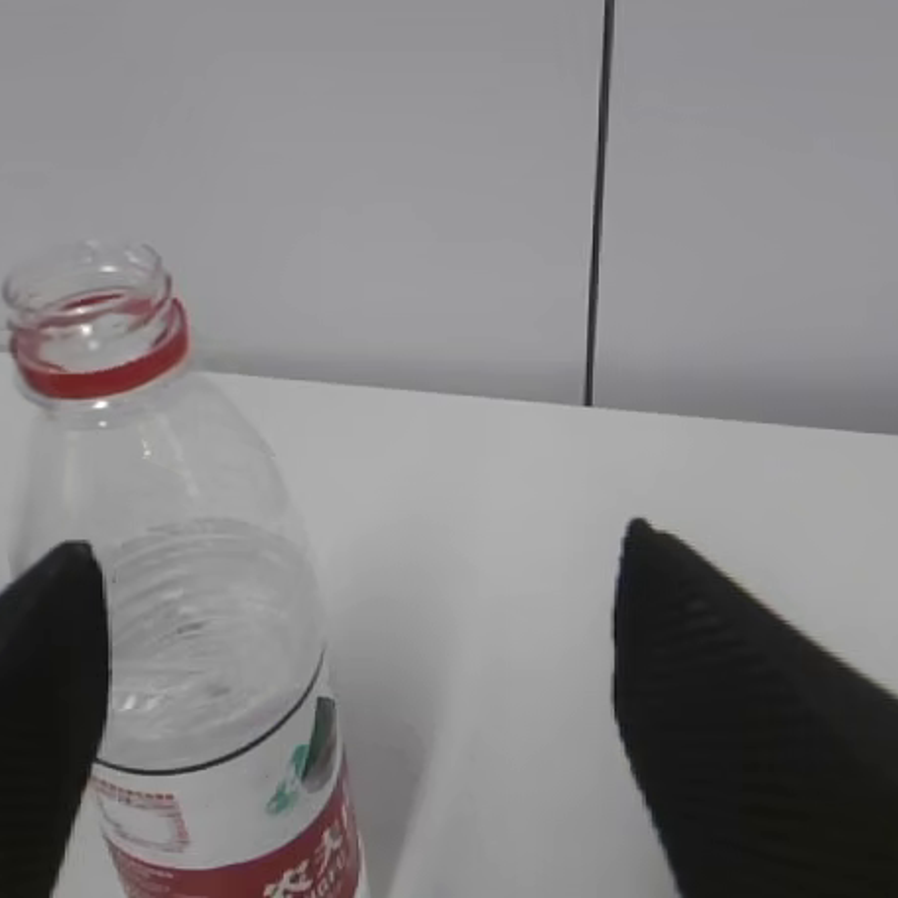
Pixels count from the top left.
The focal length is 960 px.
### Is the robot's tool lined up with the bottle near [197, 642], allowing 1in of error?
no

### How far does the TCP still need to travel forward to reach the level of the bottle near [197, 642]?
55mm

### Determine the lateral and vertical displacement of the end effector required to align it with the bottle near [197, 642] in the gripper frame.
left by 31mm; down by 51mm

